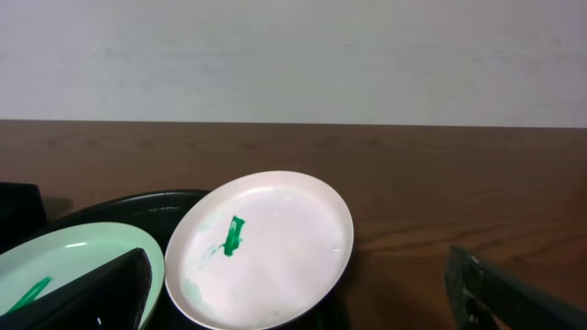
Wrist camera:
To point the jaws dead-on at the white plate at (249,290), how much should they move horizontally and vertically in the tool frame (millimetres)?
left: 36 millimetres, down: 137 millimetres

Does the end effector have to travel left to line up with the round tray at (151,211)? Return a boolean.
true

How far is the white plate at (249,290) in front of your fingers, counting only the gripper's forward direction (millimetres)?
118 millimetres

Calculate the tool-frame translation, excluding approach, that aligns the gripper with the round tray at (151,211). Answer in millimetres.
left: 172 millimetres, down: 133 millimetres

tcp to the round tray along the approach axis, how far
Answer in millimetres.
233 millimetres

